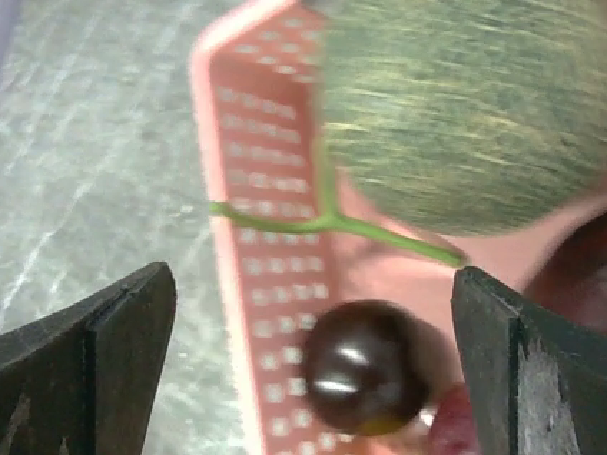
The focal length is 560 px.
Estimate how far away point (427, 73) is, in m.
0.17
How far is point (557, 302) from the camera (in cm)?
20.2
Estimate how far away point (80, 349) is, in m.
0.10
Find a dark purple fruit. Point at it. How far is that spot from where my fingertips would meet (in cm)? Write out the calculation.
Where the fingertips would meet: at (322, 271), depth: about 14.9 cm
Dark purple fruit: at (370, 389), depth: about 24.5 cm
Ahead = object depth - fingertip depth = 24.5 - 14.9 = 9.6 cm
Right of the fingertips: about 1.9 cm
Down from the fingertips: about 6.3 cm
Straight-line distance = sqrt(ahead^2 + right^2 + down^2) = sqrt(9.6^2 + 1.9^2 + 6.3^2) = 11.6 cm
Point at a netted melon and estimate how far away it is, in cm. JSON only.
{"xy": [474, 98], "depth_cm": 16.8}
